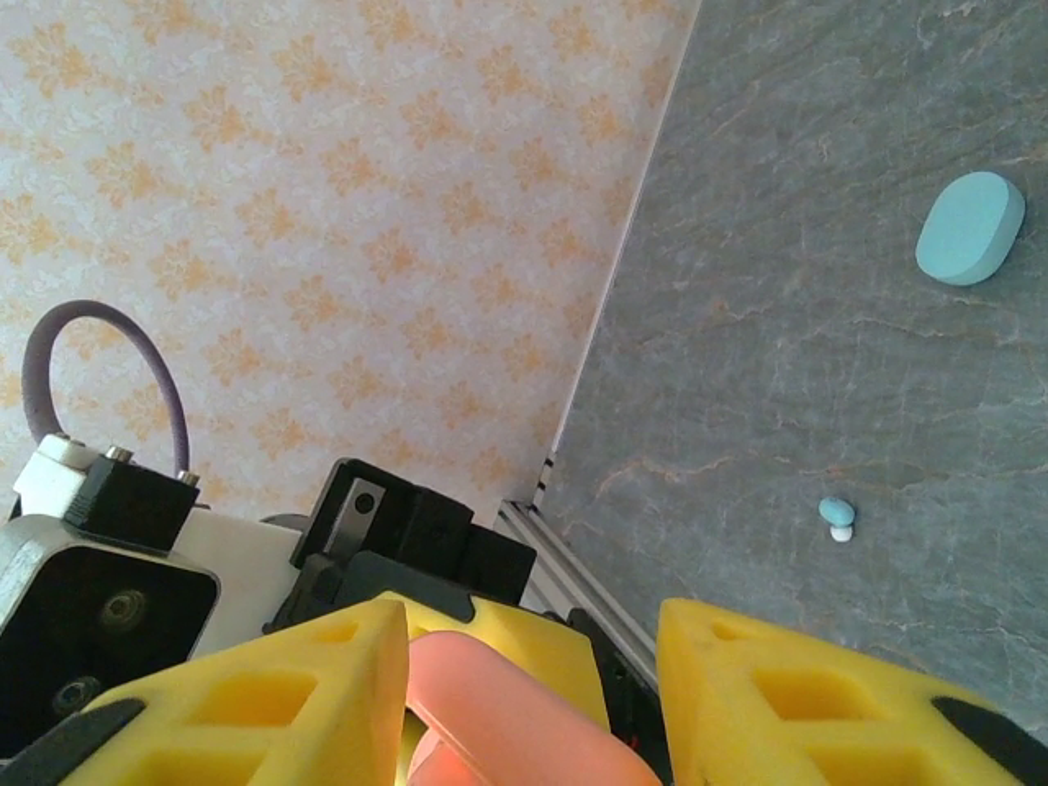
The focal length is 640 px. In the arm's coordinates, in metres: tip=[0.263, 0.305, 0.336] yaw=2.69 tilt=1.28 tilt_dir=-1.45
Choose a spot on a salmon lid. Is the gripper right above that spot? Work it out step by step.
Salmon lid: pixel (514, 721)
Going straight down, the gripper lands: right of the picture
Offset right in the picture ≈ -0.006 m
Offset up in the picture ≈ -0.013 m
Picture right, in the arm's axes = (cos(yaw), sin(yaw)) = (cos(2.69), sin(2.69)) = (-0.900, 0.436)
Picture up, in the arm's axes = (-sin(yaw), cos(yaw)) = (-0.436, -0.900)
Move = offset right * picture right + offset up * picture up = -0.006 * (-0.900, 0.436) + (-0.013) * (-0.436, -0.900) = (0.011, 0.009) m
New position = tip + move = (0.263, 0.305) + (0.011, 0.009) = (0.274, 0.314) m
Length of the move = sqrt(0.011^2 + 0.009^2) = 0.014 m
Lined up (within 0.02 m)? 0.014 < 0.02, so yes
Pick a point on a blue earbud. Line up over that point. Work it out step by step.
Blue earbud: pixel (837, 516)
Going straight down, the gripper lands: right of the picture
Offset right in the picture ≈ -0.155 m
Offset up in the picture ≈ 0.098 m
Picture right, in the arm's axes = (cos(yaw), sin(yaw)) = (cos(2.69), sin(2.69)) = (-0.900, 0.436)
Picture up, in the arm's axes = (-sin(yaw), cos(yaw)) = (-0.436, -0.900)
Move = offset right * picture right + offset up * picture up = -0.155 * (-0.900, 0.436) + 0.098 * (-0.436, -0.900) = (0.097, -0.156) m
New position = tip + move = (0.263, 0.305) + (0.097, -0.156) = (0.360, 0.149) m
Length of the move = sqrt(0.097^2 + (-0.156)^2) = 0.184 m
Lined up to begin with (within 0.02 m)? 0.184 >= 0.02, so no
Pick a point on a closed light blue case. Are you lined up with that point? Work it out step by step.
Closed light blue case: pixel (970, 230)
Going straight down, the gripper lands: right of the picture
Offset right in the picture ≈ -0.027 m
Offset up in the picture ≈ 0.220 m
Picture right, in the arm's axes = (cos(yaw), sin(yaw)) = (cos(2.69), sin(2.69)) = (-0.900, 0.436)
Picture up, in the arm's axes = (-sin(yaw), cos(yaw)) = (-0.436, -0.900)
Move = offset right * picture right + offset up * picture up = -0.027 * (-0.900, 0.436) + 0.220 * (-0.436, -0.900) = (-0.072, -0.210) m
New position = tip + move = (0.263, 0.305) + (-0.072, -0.210) = (0.191, 0.095) m
Length of the move = sqrt((-0.072)^2 + (-0.210)^2) = 0.222 m
Lined up (within 0.02 m)? 0.222 >= 0.02, so no
